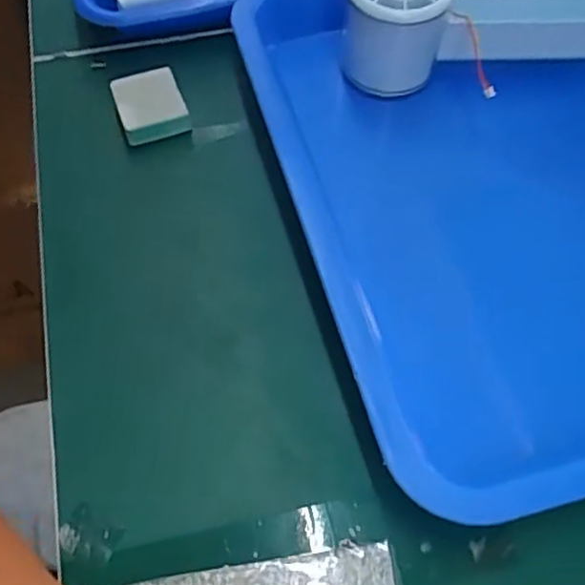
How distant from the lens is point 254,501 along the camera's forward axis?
10.92 inches

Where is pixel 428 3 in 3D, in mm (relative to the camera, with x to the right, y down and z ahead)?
(71, -150, 348)

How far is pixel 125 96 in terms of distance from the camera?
0.381 meters

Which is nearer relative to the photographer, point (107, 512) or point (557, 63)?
point (107, 512)

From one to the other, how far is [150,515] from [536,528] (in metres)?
0.166

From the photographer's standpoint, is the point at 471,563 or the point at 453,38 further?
the point at 453,38

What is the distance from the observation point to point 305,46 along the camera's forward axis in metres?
0.413

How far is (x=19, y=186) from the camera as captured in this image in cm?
74.1

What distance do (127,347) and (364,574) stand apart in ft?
0.498

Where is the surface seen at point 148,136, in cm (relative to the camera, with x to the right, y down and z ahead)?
(-8.2, -8.8, 37.4)

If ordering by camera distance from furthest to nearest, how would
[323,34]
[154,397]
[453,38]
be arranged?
[323,34], [453,38], [154,397]

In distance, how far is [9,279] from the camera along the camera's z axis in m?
0.889

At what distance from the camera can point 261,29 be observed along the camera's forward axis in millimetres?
395

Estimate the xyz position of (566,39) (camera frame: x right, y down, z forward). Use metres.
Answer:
(0.156, -0.144, 0.380)

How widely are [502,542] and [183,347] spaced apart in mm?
169

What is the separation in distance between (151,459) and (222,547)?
50 millimetres

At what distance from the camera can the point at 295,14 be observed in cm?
40.1

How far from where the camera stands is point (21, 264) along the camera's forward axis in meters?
0.864

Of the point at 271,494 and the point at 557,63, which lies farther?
the point at 557,63

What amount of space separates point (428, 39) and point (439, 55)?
1.7 centimetres

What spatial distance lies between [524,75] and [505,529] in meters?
0.268

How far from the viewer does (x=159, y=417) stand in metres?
0.295

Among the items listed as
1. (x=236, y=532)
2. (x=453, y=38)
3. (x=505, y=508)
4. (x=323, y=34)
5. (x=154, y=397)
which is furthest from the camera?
(x=323, y=34)
